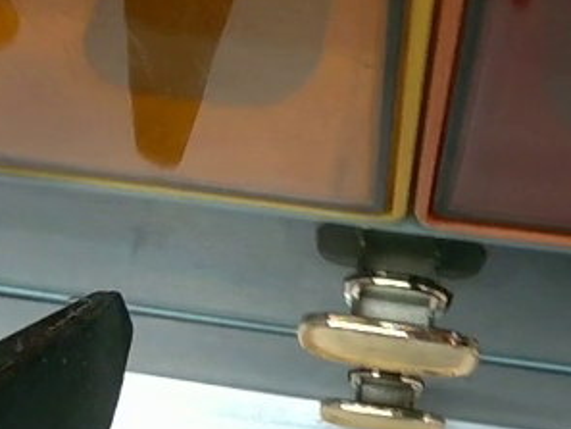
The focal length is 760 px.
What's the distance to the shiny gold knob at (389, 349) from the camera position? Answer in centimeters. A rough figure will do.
Approximately 16cm.
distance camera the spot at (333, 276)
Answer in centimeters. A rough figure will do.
Approximately 16cm.
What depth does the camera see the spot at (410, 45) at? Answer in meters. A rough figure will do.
Approximately 0.09m.
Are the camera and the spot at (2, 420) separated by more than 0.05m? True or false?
True.
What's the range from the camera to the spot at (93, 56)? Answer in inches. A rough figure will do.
Approximately 4in.
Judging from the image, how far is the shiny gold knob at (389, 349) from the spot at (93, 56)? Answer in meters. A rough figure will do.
Approximately 0.09m.
